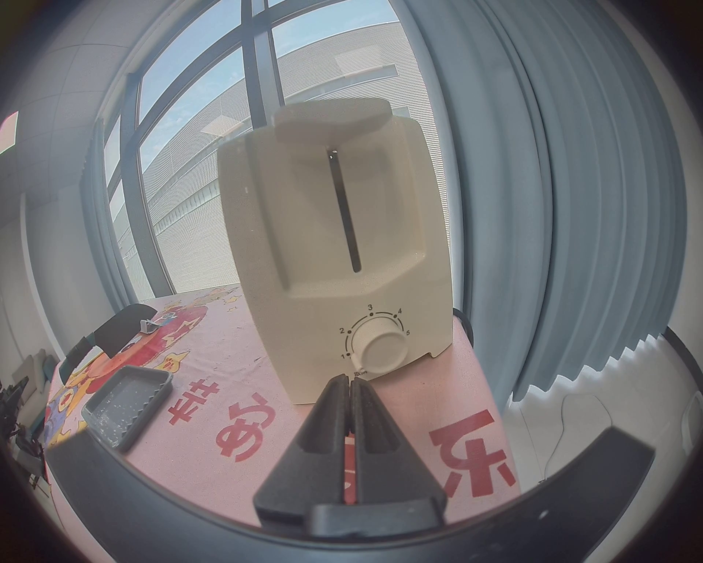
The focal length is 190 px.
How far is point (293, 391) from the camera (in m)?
0.10
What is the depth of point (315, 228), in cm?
8.4
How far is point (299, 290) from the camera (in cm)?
9.0
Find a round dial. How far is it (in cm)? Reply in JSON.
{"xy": [379, 345], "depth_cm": 9.2}
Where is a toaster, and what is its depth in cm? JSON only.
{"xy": [330, 194], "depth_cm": 8.0}
